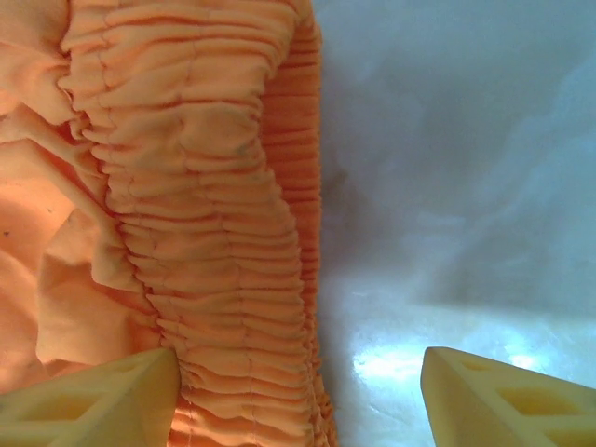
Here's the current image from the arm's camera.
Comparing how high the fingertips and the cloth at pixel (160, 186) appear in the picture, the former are lower.
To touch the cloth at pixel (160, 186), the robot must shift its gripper 2.8 cm to the left, 4.8 cm up and 0.1 cm forward.
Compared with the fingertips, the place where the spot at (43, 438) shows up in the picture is lower.
